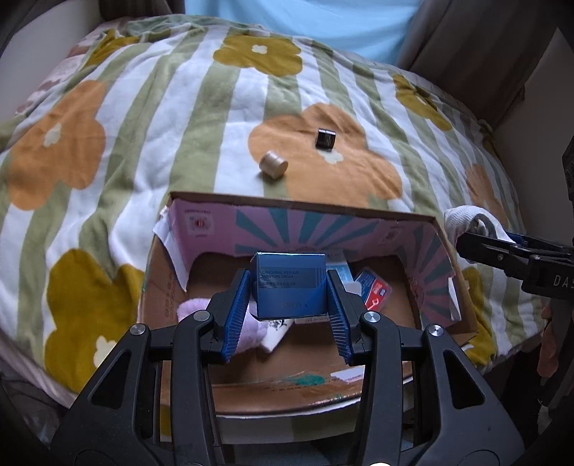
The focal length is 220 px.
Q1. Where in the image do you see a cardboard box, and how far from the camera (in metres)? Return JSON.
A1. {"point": [298, 210], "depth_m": 0.212}

